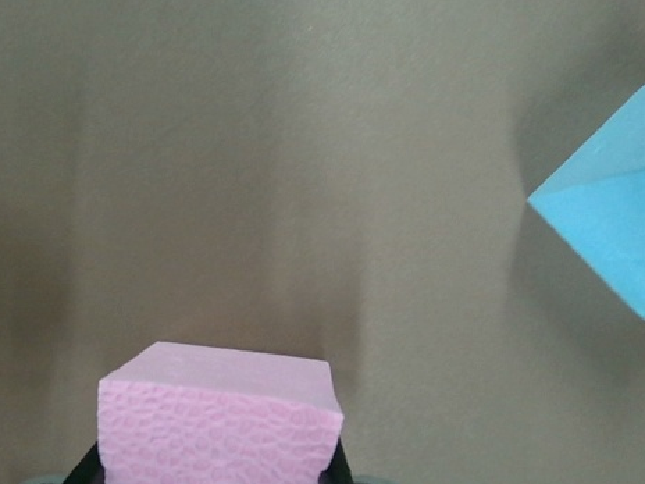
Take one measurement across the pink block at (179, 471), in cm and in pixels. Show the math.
Physical span ≈ 4.9 cm
Edges: (105, 465), (317, 483)
Span in the image = sqrt((317 - 105)^2 + (483 - 465)^2) = 213 px
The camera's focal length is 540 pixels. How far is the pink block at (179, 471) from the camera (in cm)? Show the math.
Distance = focal length * physical span / span in the image = 540 * 4.9 / 213 = 12.4 cm
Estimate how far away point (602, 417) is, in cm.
18.6
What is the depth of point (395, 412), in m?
0.19
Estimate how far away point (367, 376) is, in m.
0.19
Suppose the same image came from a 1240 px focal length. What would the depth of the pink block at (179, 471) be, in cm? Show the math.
Distance = focal length * physical span / span in the image = 1240 * 4.9 / 213 = 28.5 cm
